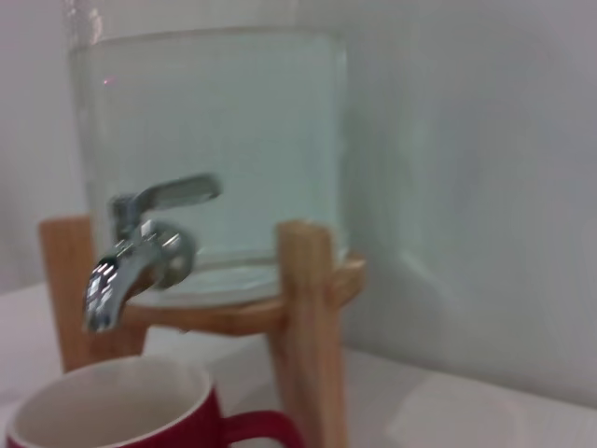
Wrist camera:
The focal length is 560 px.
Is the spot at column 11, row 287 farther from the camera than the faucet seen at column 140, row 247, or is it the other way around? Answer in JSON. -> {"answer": "spot at column 11, row 287"}
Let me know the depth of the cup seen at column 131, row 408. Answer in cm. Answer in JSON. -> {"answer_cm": 26.8}
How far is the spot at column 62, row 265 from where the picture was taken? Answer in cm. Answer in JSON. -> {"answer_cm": 34.4}
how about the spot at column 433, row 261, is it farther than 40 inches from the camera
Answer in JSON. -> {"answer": false}
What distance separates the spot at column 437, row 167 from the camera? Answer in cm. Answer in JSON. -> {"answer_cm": 39.5}
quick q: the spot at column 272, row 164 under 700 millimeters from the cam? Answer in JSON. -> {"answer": true}
